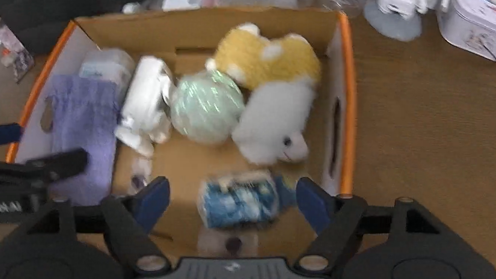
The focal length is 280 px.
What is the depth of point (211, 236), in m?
0.227
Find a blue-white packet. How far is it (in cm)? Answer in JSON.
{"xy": [239, 198], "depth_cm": 22.4}
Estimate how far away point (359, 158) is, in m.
0.239
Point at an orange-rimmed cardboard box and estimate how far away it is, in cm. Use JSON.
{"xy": [346, 86], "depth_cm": 19.8}
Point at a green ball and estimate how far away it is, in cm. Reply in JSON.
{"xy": [209, 105], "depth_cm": 23.2}
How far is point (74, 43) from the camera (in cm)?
31.1
